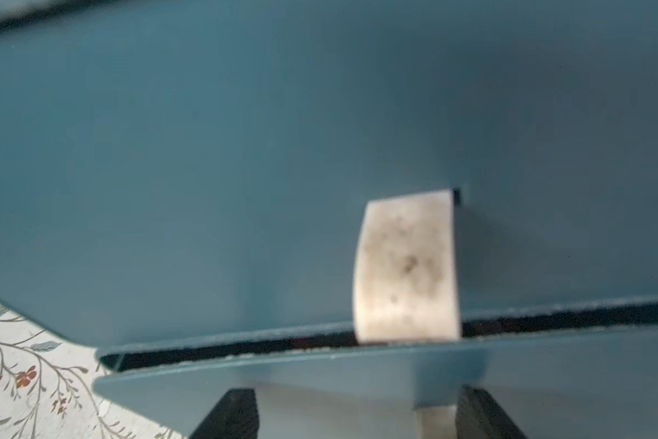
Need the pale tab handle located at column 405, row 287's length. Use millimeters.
20 millimeters
